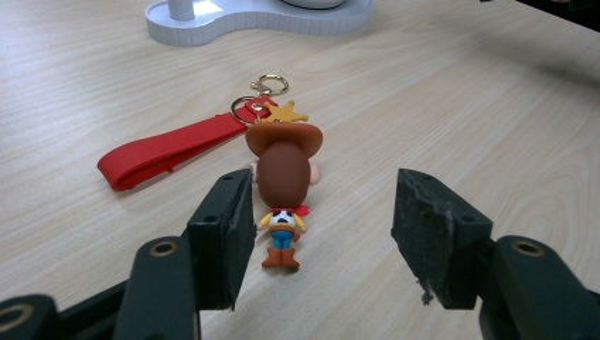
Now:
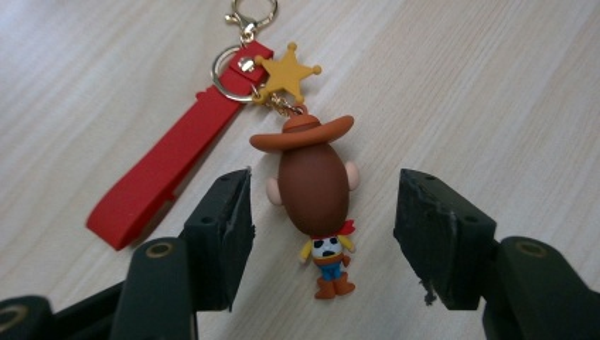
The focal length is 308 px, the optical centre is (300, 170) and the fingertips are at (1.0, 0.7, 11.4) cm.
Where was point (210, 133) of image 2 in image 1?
[215, 135]
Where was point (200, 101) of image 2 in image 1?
[216, 118]
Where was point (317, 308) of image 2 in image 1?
[260, 275]
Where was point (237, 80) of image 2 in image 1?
[247, 113]
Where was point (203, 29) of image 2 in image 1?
[234, 87]
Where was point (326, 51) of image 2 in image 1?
[320, 114]
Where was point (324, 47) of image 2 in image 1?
[319, 112]
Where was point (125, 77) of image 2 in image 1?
[169, 97]
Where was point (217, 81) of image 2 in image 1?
[232, 111]
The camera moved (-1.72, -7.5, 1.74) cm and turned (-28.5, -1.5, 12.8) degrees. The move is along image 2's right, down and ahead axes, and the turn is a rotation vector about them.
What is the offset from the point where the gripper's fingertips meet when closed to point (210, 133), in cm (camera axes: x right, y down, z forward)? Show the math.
Same point in image 1: (215, 135)
Lens distortion: small
Corrected for the turn = (215, 135) rotated by (28.5, 1.5, -12.8) degrees = (182, -18)
Parallax in y = -18 − 133 = -151 px
Pixels from centre = -18 − 170 = -188 px
Depth = (focal length × move down − pixels from centre × move ahead) / parallax = (308 × (-7.5) − (-188) × 1.74) / (-151) = (-2310 − (-327.12)) / (-151) = -1982.88 / (-151) = 13.1 cm
Right of the camera = (x − centre x) × depth / focal length = (210 − 300) × 13.1 / 308 = -3.8 cm
Down from the camera = (y − centre y) × depth / focal length = (133 − 170) × 13.1 / 308 = -1.6 cm
Offset = (right, down, depth) − fingertips = (-3.8, -1.6, 13.1) − (1.0, 0.7, 11.4) = (-4.8, -2.3, 1.7) cm
Between the fingers? no
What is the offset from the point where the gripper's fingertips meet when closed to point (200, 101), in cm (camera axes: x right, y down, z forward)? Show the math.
Same point in image 1: (216, 118)
Lens distortion: small
Corrected for the turn = (216, 118) rotated by (28.5, 1.5, -12.8) degrees = (175, -42)
Parallax in y = -42 − 101 = -143 px
Pixels from centre = -42 − 170 = -212 px
Depth = (focal length × move down − pixels from centre × move ahead) / parallax = (308 × (-7.5) − (-212) × 1.74) / (-143) = (-2310 − (-368.88)) / (-143) = -1941.12 / (-143) = 13.6 cm
Right of the camera = (x − centre x) × depth / focal length = (200 − 300) × 13.6 / 308 = -4.4 cm
Down from the camera = (y − centre y) × depth / focal length = (101 − 170) × 13.6 / 308 = -3.0 cm
Offset = (right, down, depth) − fingertips = (-4.4, -3.0, 13.6) − (1.0, 0.7, 11.4) = (-5.4, -3.7, 2.2) cm
Between the fingers? no
